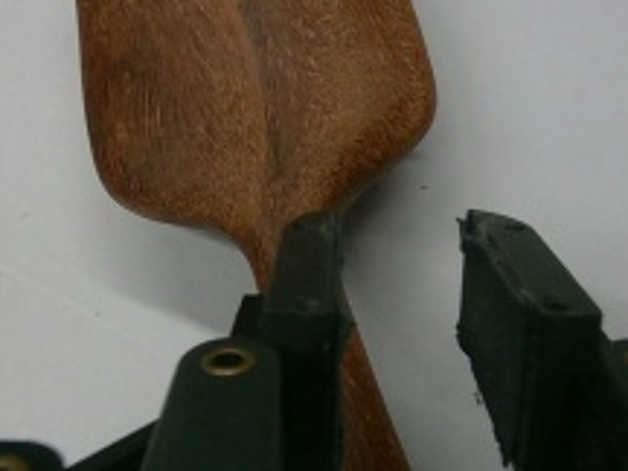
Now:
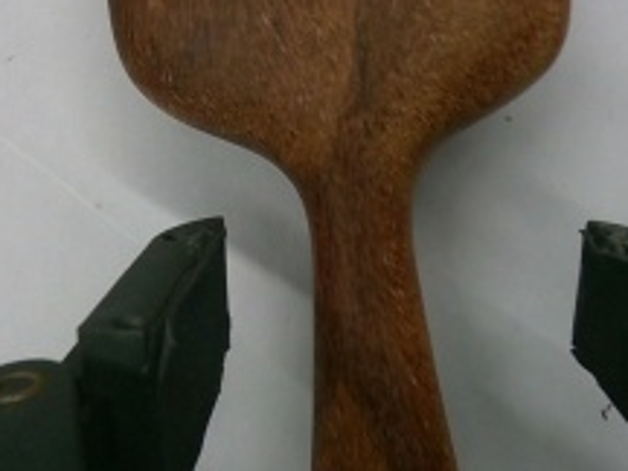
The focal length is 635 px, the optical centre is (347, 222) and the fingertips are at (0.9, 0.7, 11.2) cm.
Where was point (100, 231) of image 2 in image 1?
[99, 334]
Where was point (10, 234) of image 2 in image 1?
[25, 349]
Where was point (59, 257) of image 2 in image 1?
[66, 361]
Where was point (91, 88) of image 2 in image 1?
[88, 226]
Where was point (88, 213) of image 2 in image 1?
[90, 322]
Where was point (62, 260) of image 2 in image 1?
[68, 363]
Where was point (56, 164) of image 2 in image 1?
[62, 287]
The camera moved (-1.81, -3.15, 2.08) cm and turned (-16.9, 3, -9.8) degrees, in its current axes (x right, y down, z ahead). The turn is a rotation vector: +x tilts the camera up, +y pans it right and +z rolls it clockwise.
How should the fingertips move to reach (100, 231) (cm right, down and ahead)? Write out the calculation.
Same point in image 1: (99, 334)
Lens distortion: small
Without the rotation = (99, 334) rotated by (16.9, -3, 9.8) degrees = (60, 98)
Parallax in y = 98 − 231 = -133 px
Pixels from centre = 98 − 222 = -124 px
Depth = (focal length × move down − pixels from centre × move ahead) / parallax = (635 × (-3.15) − (-124) × 2.08) / (-133) = (-2000.25 − (-257.92)) / (-133) = -1742.33 / (-133) = 13.1 cm
Right of the camera = (x − centre x) × depth / focal length = (100 − 347) × 13.1 / 635 = -5.1 cm
Down from the camera = (y − centre y) × depth / focal length = (231 − 222) × 13.1 / 635 = 0.2 cm
From the fingertips = (right, down, depth) − fingertips = (-5.1, 0.2, 13.1) − (0.9, 0.7, 11.2) = (-6.0, -0.5, 1.9) cm
Between the fingers? no
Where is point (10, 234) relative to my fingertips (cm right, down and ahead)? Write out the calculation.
Same point in image 1: (25, 349)
Lens distortion: small
Without the rotation = (25, 349) rotated by (16.9, -3, 9.8) degrees = (-18, 101)
Parallax in y = 101 − 234 = -133 px
Pixels from centre = 101 − 222 = -121 px
Depth = (focal length × move down − pixels from centre × move ahead) / parallax = (635 × (-3.15) − (-121) × 2.08) / (-133) = (-2000.25 − (-251.68)) / (-133) = -1748.57 / (-133) = 13.1 cm
Right of the camera = (x − centre x) × depth / focal length = (10 − 347) × 13.1 / 635 = -7.0 cm
Down from the camera = (y − centre y) × depth / focal length = (234 − 222) × 13.1 / 635 = 0.2 cm
From the fingertips = (right, down, depth) − fingertips = (-7.0, 0.2, 13.1) − (0.9, 0.7, 11.2) = (-7.9, -0.5, 1.9) cm
Between the fingers? no
